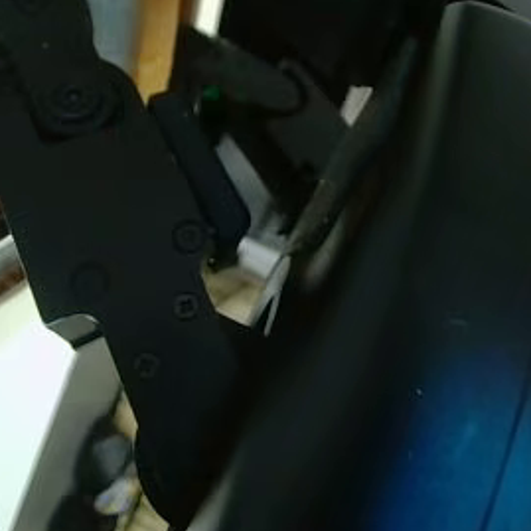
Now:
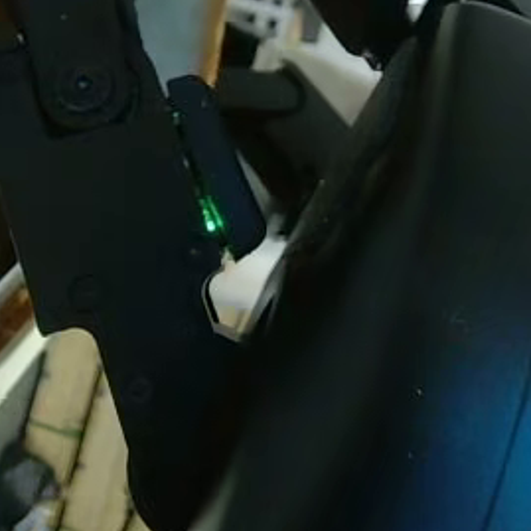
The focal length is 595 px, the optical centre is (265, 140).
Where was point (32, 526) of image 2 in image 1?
[113, 498]
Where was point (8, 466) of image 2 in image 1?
[98, 438]
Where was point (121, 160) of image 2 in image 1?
moved
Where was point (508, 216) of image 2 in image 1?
on the gripper
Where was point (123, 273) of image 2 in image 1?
moved
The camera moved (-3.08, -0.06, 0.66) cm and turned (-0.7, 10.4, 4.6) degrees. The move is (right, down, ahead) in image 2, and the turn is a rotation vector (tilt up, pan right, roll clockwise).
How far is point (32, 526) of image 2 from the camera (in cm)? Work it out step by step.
Match in image 1: (113, 498)
Lens distortion: small
With the camera's turn undone = (113, 498) rotated by (0.7, -10.4, -4.6) degrees = (24, 526)
Parallax in x = 24 − 32 = -8 px, too small to triangulate
Depth ≈ 260.3 cm
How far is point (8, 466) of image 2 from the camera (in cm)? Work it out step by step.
Match in image 1: (98, 438)
Lens distortion: small
With the camera's turn undone = (98, 438) rotated by (0.7, -10.4, -4.6) degrees = (2, 466)
Parallax in x = 2 − 8 = -6 px, too small to triangulate
Depth ≈ 264.5 cm
